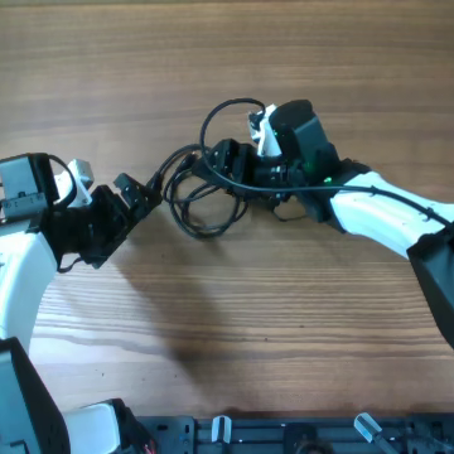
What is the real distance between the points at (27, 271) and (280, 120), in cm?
34.1
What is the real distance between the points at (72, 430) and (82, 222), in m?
0.267
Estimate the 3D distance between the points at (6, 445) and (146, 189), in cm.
44.3
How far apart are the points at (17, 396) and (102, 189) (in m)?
0.382
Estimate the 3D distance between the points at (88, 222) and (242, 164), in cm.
21.4
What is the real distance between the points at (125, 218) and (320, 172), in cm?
26.2
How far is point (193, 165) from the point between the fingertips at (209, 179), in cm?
4.7
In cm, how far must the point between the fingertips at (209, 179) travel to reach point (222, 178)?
9.5
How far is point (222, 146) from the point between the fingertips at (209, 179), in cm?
9.7
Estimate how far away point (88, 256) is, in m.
0.796
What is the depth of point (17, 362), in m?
0.427
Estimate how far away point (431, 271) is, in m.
0.487
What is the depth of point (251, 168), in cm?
79.2
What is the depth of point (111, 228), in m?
0.768
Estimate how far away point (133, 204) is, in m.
0.771
